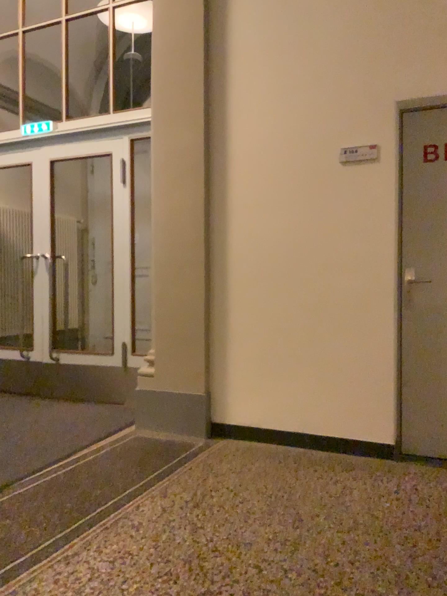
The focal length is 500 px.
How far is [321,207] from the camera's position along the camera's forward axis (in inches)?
118

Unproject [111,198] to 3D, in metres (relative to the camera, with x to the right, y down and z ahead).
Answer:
(-0.91, -0.77, 4.09)

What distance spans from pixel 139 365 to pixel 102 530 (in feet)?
7.02

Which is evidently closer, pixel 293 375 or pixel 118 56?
pixel 293 375

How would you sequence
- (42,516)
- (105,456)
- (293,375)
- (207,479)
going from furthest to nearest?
(293,375) > (105,456) > (207,479) > (42,516)

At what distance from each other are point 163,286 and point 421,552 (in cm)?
213

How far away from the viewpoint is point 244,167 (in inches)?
125

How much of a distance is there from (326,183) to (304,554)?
1.99 m

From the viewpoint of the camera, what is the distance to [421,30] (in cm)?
276

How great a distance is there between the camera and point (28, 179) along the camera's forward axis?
4500 millimetres

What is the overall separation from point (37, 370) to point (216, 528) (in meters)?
2.84

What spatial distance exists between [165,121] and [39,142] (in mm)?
1604

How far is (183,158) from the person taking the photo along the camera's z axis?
3.27 metres

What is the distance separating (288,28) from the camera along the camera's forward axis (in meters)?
3.05

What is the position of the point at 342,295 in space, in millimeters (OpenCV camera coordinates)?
(705, 25, 2951)

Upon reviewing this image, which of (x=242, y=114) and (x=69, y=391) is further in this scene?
(x=69, y=391)

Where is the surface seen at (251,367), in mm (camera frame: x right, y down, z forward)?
(184, 485, 3180)

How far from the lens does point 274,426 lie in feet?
10.2

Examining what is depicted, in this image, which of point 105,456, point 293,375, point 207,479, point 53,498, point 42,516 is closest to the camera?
point 42,516

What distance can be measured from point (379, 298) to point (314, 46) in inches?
60.8

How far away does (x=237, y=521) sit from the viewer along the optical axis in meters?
2.06

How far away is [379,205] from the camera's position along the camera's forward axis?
2.86 meters
